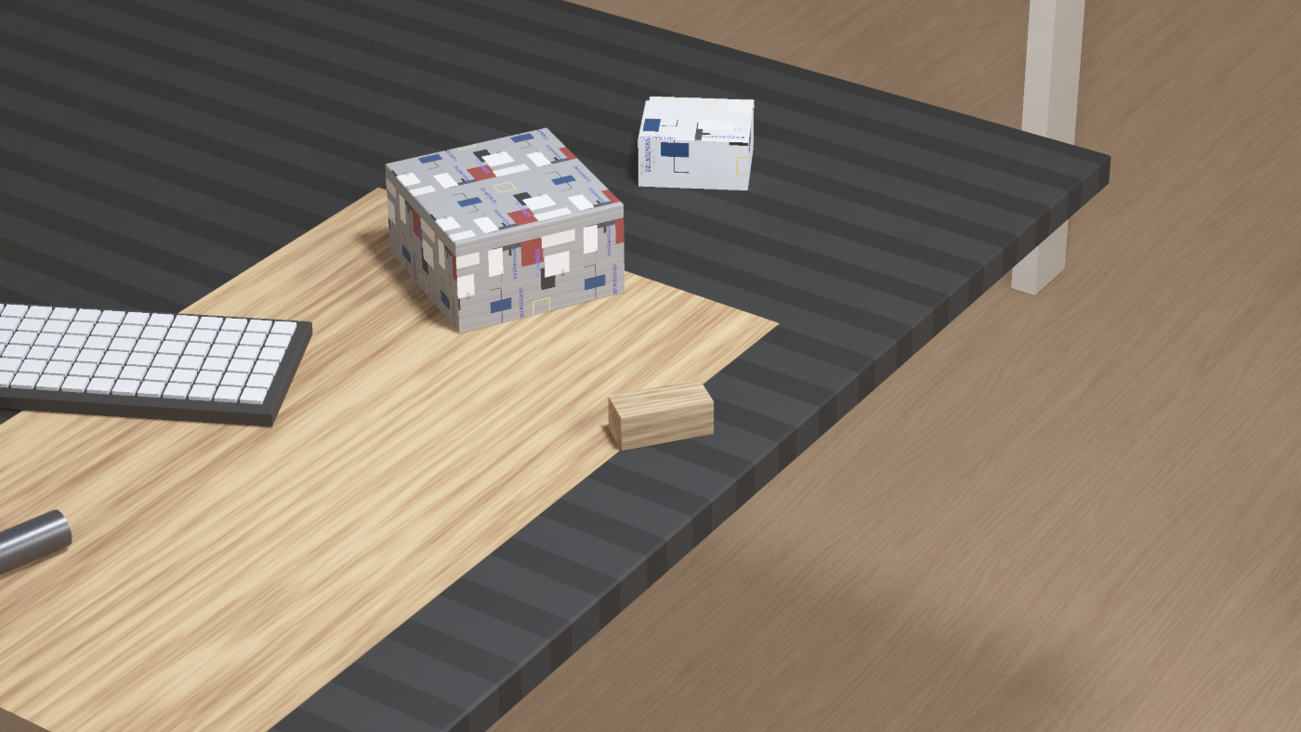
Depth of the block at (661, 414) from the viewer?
7 ft

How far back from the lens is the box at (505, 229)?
7 ft

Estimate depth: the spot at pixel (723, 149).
8 ft

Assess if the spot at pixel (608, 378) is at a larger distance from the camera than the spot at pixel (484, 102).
No

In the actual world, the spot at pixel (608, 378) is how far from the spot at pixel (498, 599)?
1 ft

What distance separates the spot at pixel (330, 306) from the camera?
8 ft

